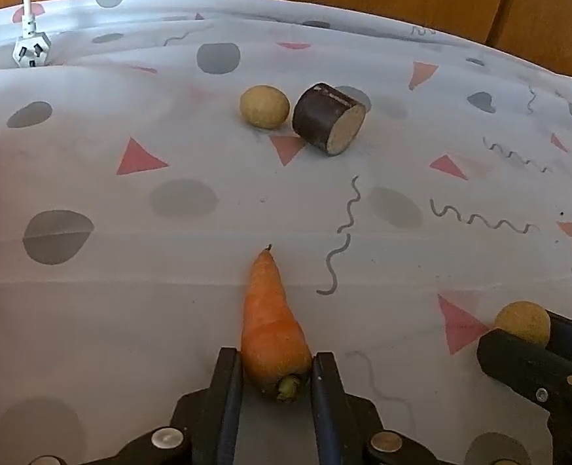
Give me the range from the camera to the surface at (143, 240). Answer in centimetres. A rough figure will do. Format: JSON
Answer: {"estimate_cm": 15}
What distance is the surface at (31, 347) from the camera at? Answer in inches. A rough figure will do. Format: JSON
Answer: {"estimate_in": 4}
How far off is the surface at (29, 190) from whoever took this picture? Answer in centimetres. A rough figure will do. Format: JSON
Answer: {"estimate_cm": 16}
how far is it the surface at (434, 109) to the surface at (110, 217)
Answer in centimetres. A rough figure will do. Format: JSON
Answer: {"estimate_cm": 25}
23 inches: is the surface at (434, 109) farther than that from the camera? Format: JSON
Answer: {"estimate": false}
